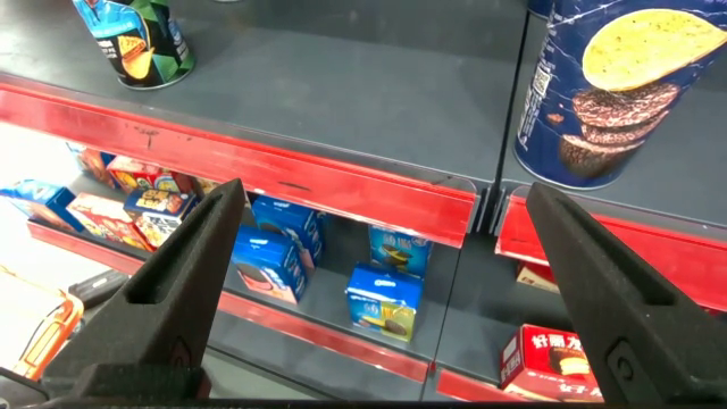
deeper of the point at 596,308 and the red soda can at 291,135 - Can't see any red soda can
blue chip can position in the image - 601,92
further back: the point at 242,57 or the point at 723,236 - The point at 242,57
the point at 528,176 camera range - 24.0 cm
